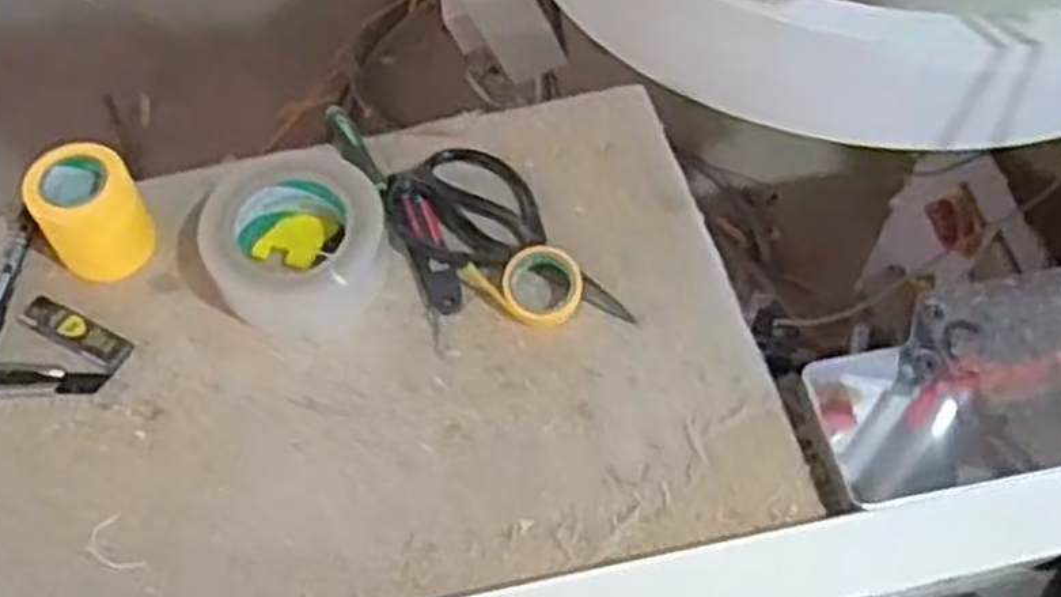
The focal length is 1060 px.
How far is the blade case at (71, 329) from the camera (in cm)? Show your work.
Edge pixels: (28, 303), (126, 362)
Actual size: about 7.6 cm
Apparent size = sqrt((126 - 28)^2 + (362 - 303)^2) = 114 px
Distance from the camera = focal length * actual size / apparent size = 1060 * 7.6 / 114 = 70.7 cm
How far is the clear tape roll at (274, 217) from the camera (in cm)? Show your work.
Edge pixels: (196, 245), (391, 245)
Actual size: about 13.2 cm
Apparent size = 391 - 196 = 195 px
Distance from the camera = focal length * actual size / apparent size = 1060 * 13.2 / 195 = 71.8 cm
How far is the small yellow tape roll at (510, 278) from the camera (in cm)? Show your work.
Edge pixels: (461, 278), (585, 278)
Actual size: about 8.4 cm
Apparent size = 585 - 461 = 124 px
Distance from the camera = focal length * actual size / apparent size = 1060 * 8.4 / 124 = 71.8 cm
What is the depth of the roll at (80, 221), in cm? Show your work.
Edge pixels: (56, 146), (123, 279)
Actual size: about 10.1 cm
Apparent size = sqrt((123 - 56)^2 + (279 - 146)^2) = 149 px
Distance from the camera = focal length * actual size / apparent size = 1060 * 10.1 / 149 = 71.9 cm
